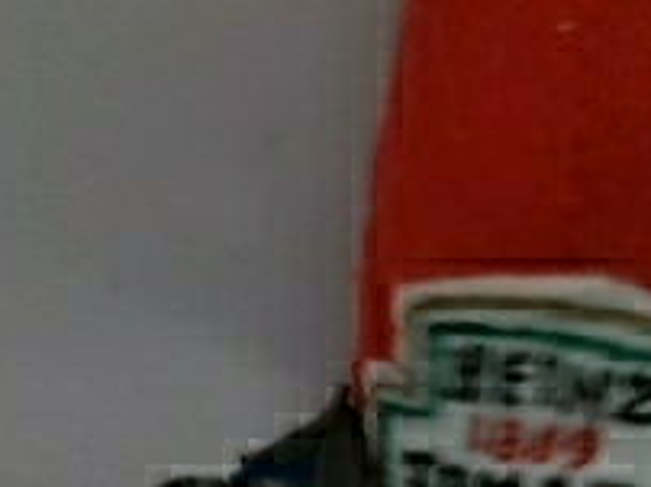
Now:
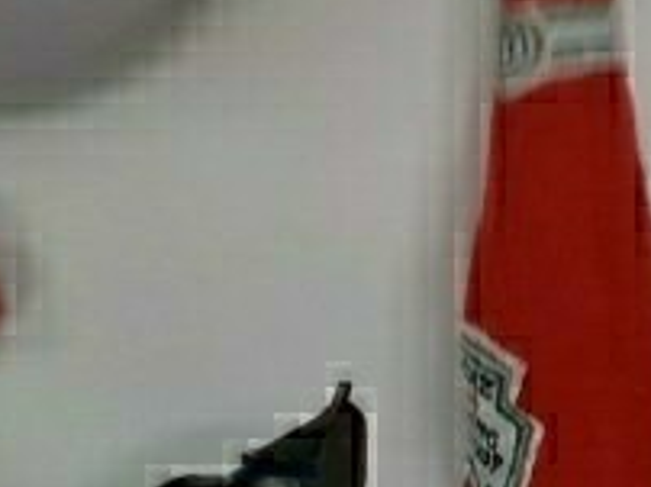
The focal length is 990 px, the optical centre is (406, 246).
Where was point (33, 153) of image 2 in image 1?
out of view
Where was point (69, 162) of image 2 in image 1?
out of view
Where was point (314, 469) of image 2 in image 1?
on the gripper
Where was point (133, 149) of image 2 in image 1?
out of view
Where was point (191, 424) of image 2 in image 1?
out of view
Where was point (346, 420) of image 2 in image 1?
on the gripper
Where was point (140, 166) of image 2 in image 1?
out of view
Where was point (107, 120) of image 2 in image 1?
out of view
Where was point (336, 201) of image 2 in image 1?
out of view
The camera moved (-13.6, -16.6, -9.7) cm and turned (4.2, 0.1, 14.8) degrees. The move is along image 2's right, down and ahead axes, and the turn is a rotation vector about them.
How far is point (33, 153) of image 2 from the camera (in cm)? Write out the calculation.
Match in image 1: out of view, so can't triangulate
Depth by eye ≈ 31.0 cm
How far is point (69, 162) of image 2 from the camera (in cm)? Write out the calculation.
Match in image 1: out of view, so can't triangulate
Depth by eye ≈ 31.1 cm
